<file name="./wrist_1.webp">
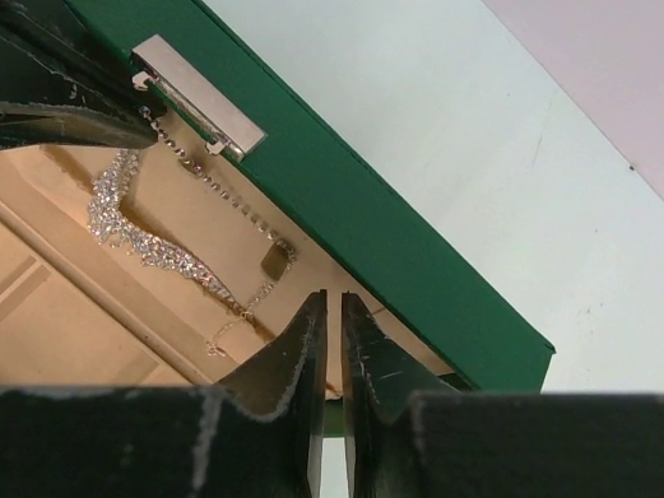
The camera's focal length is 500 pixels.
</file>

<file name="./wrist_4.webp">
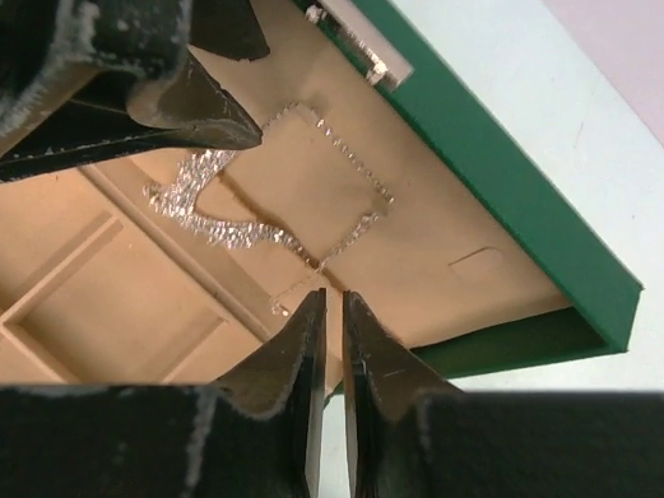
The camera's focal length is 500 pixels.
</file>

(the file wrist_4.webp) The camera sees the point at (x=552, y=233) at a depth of five inches.
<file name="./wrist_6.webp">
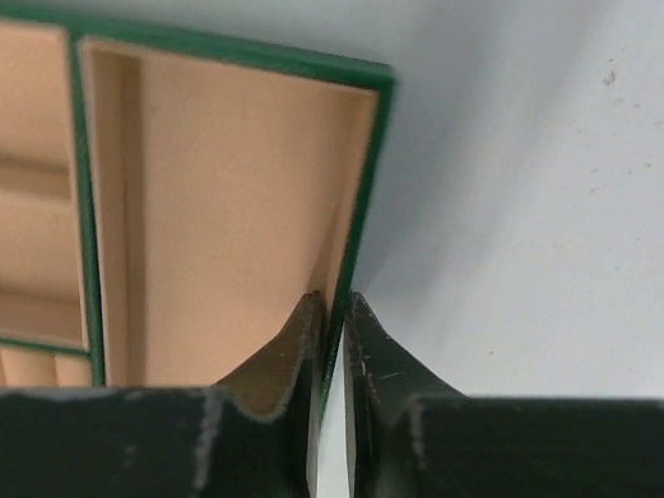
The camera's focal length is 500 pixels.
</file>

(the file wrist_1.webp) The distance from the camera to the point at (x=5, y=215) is nine inches.
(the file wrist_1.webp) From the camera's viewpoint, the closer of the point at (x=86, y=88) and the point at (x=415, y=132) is the point at (x=86, y=88).
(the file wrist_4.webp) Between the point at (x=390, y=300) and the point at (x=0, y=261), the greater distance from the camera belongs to the point at (x=0, y=261).
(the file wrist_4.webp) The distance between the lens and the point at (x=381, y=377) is three inches.
